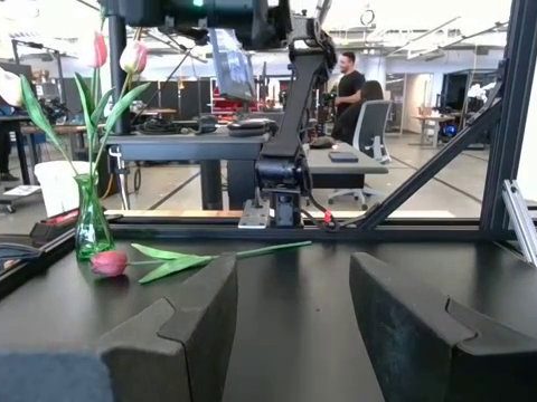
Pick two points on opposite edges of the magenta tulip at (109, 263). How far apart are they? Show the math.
Actual size: about 4.5 cm
Endpoints: (92, 263), (126, 263)
Size in the image = 126 - 92 = 34 px
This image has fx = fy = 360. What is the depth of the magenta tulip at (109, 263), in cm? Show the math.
Distance from the camera = focal length * actual size / size in the image = 360 * 4.5 / 34 = 47.6 cm
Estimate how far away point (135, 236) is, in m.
0.639
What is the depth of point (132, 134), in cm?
104.3
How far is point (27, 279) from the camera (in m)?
0.494
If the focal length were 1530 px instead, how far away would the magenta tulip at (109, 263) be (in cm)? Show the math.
Distance from the camera = focal length * actual size / size in the image = 1530 * 4.5 / 34 = 202.5 cm
